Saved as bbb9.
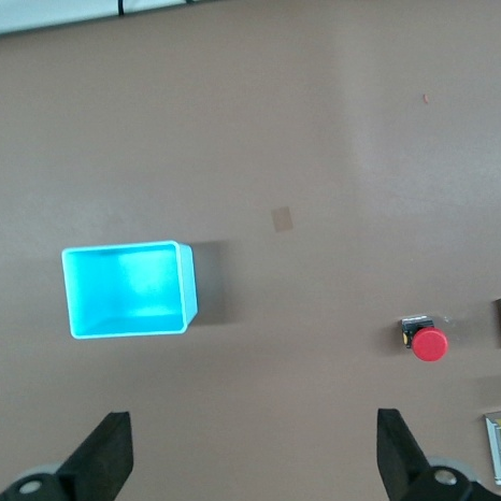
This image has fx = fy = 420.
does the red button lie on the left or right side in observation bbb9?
Right
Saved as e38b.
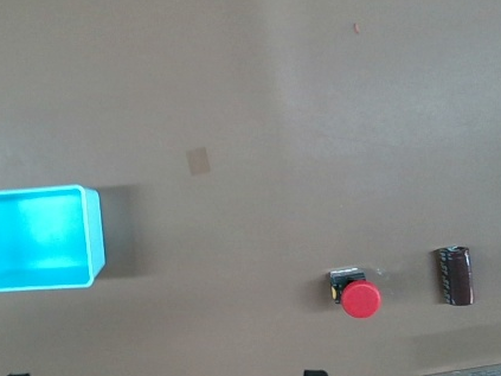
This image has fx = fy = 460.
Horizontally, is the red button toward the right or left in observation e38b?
Right
